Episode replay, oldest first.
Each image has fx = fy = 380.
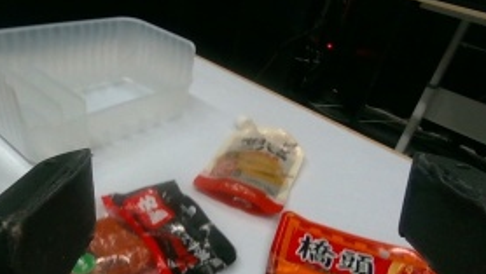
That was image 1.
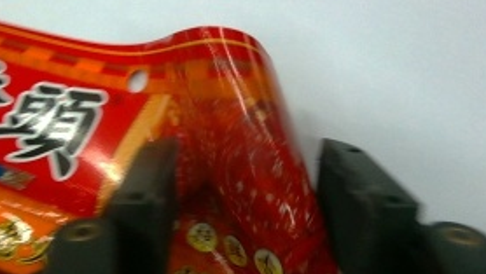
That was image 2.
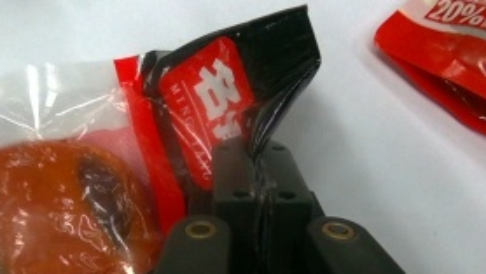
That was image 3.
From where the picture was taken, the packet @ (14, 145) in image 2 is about 104 mm away.
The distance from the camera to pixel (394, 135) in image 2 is 123 mm.
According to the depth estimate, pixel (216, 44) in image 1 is 1794 mm from the camera.
